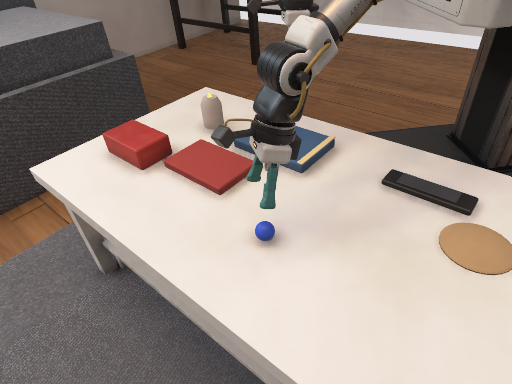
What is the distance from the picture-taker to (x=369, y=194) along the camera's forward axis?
73.9 cm

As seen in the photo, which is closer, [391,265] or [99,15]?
[391,265]

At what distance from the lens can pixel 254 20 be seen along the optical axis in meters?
2.529

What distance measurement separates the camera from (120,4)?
9.285 ft

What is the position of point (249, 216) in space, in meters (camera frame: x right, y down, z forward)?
(-0.013, 0.050, 0.710)

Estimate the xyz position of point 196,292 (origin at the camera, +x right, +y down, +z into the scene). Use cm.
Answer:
(-9.8, 16.6, 57.3)

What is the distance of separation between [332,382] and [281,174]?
1.535 feet

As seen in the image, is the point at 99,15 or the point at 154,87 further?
the point at 99,15

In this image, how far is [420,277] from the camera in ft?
1.860

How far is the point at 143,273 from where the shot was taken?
97.0 cm

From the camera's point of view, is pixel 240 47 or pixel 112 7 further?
pixel 240 47

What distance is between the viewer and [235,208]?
0.732m

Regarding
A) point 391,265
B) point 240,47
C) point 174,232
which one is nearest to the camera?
point 391,265

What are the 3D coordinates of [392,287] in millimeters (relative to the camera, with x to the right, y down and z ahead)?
(219, 153, 556)

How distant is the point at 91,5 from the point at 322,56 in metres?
2.870

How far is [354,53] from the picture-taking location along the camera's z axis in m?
2.792

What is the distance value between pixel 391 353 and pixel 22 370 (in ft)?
3.120

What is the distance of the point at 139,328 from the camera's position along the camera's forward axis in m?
0.991

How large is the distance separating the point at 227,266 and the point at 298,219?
0.575 feet

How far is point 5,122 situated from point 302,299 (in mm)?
1403

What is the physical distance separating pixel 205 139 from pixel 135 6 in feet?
8.440

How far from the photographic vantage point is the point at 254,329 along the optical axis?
515 mm

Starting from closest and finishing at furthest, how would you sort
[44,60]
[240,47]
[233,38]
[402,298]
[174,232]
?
[402,298], [174,232], [44,60], [240,47], [233,38]
